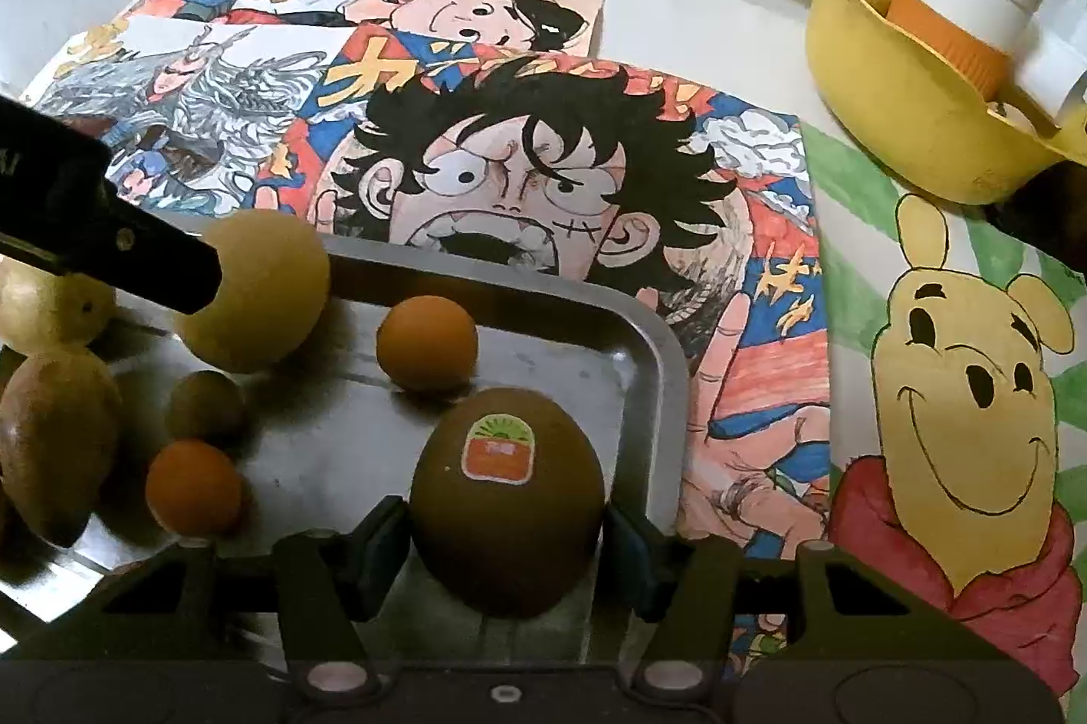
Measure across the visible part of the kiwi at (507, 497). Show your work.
Physical span: about 5.7 cm
Edge pixels: (483, 611), (530, 391)
Span in pixels = sqrt((530 - 483)^2 + (611 - 391)^2) = 225 px
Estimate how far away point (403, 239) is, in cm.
23.5
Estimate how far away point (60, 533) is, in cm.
14.6
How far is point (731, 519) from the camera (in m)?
0.173
